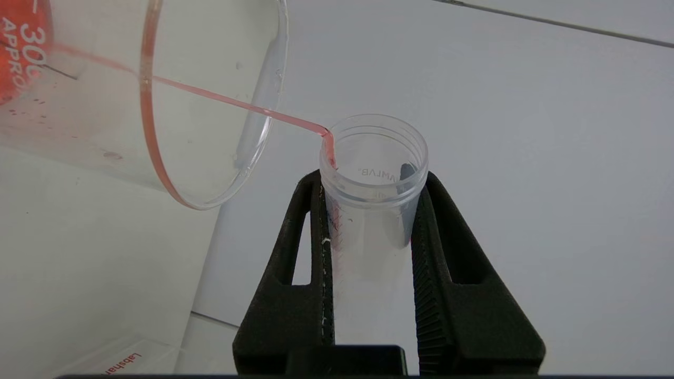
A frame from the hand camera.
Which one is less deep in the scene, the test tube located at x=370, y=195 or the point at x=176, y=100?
the test tube located at x=370, y=195
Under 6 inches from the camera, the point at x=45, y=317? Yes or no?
no
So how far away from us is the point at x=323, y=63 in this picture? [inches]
about 14.8 inches
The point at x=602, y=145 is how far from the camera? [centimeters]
about 34.5 centimeters
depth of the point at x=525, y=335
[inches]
about 3.6 inches
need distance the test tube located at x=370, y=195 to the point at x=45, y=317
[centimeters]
about 18.5 centimeters
